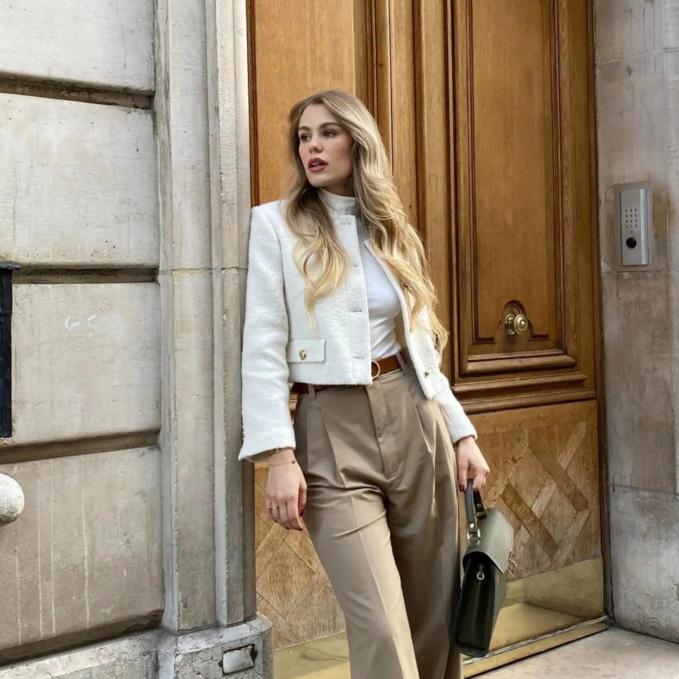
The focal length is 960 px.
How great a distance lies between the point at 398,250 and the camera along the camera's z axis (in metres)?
2.79

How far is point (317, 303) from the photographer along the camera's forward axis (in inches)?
102

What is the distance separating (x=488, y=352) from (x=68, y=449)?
205 cm

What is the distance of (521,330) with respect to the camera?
4103mm

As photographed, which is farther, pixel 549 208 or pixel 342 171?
pixel 549 208

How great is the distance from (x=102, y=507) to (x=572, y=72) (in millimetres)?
2972

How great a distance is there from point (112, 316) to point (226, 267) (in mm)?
336

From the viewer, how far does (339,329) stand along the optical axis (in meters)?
2.60

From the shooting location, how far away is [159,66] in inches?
102

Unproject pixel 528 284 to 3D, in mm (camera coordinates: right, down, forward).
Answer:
(824, -242, 4179)

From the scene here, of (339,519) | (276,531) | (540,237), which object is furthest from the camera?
(540,237)

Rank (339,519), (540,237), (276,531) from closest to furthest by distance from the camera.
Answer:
1. (339,519)
2. (276,531)
3. (540,237)

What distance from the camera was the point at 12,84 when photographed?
236 centimetres

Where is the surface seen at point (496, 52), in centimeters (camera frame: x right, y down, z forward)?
(66, -121, 403)

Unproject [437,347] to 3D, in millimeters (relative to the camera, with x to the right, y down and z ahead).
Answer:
(355, 30, 3464)

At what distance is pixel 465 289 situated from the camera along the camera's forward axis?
3.91 meters

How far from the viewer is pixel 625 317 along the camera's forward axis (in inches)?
171

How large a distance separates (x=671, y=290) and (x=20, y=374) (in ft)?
9.47

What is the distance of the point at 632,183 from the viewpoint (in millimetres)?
4267

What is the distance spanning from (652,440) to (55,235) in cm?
292

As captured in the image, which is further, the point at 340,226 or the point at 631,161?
the point at 631,161

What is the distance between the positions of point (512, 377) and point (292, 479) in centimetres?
183

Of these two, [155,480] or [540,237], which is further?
[540,237]
